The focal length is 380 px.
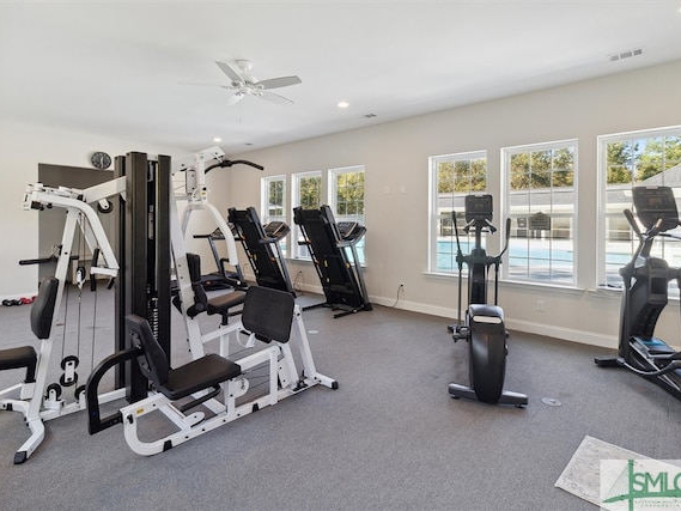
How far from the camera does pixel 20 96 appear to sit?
4.65 m

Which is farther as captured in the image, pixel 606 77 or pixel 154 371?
pixel 606 77

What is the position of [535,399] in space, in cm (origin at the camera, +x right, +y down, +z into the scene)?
(144, 106, 280)

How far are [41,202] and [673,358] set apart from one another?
14.4 ft

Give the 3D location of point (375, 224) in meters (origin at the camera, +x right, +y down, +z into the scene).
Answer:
(0.55, -0.49, 6.00)

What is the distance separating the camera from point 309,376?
301 centimetres

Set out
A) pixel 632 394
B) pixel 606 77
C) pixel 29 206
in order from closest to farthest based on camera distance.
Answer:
pixel 29 206
pixel 632 394
pixel 606 77

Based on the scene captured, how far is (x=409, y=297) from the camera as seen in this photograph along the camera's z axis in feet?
18.4

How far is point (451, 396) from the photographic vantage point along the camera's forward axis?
9.22 feet

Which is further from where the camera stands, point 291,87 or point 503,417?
point 291,87

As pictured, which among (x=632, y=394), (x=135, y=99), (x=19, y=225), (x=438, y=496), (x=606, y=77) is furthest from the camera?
(x=19, y=225)

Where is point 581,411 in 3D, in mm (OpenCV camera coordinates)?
(1655, 1071, 2616)

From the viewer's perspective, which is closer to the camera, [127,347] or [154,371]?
[154,371]

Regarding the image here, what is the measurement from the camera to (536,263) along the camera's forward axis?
4566 mm

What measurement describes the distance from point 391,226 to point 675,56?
3534 mm

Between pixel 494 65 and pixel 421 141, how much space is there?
1764mm

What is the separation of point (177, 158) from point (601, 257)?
13.9 ft

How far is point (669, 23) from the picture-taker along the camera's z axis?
115 inches

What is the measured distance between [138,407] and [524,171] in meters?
4.58

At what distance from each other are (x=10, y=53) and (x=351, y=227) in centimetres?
406

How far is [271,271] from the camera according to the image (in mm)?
6076

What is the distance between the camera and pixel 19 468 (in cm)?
199

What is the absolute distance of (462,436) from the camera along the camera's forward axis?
2308 millimetres
